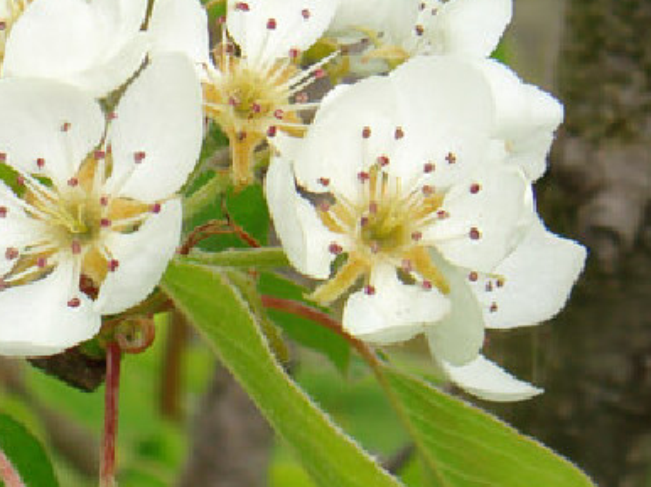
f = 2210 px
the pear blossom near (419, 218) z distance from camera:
0.205 m.
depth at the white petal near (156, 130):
0.203 m.
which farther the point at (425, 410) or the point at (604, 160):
The point at (604, 160).
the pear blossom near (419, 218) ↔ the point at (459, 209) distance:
0.004 m.
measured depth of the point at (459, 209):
0.205 m.
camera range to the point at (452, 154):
0.205 m.
